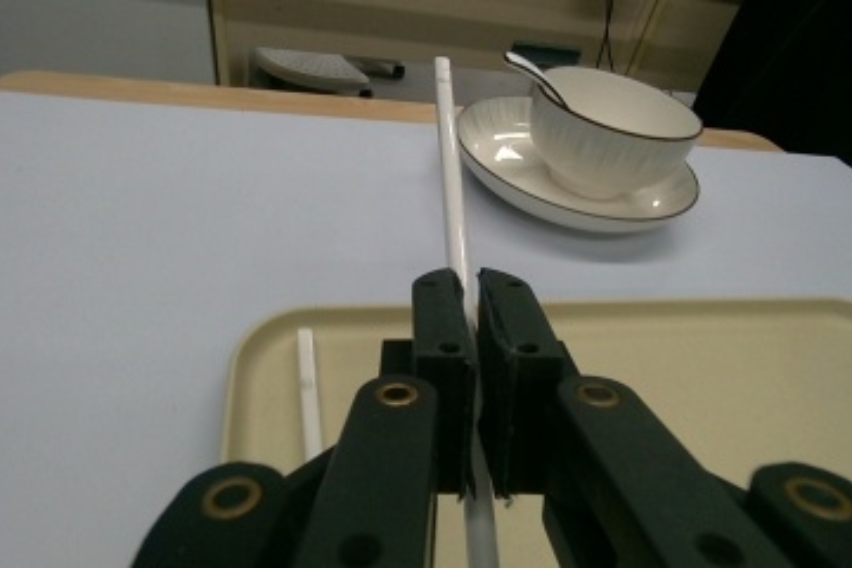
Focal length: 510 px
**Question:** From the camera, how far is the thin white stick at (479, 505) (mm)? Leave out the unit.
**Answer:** 86

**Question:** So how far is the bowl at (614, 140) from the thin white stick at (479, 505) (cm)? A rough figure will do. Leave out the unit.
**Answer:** 28

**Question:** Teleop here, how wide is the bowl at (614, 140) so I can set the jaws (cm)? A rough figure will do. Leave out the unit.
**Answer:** 10

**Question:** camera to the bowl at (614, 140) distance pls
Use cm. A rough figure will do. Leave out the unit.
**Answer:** 31

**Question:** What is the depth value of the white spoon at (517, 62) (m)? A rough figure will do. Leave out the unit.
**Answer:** 0.32

